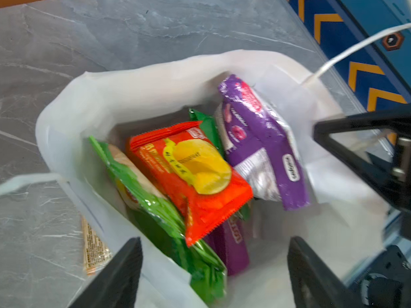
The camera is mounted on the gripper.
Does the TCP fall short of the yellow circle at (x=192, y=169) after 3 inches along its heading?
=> yep
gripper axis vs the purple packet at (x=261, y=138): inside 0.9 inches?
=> nope
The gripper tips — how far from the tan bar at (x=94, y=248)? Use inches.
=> 13 inches
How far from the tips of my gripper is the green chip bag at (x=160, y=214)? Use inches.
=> 4 inches
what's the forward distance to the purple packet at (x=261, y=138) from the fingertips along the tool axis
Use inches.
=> 5 inches
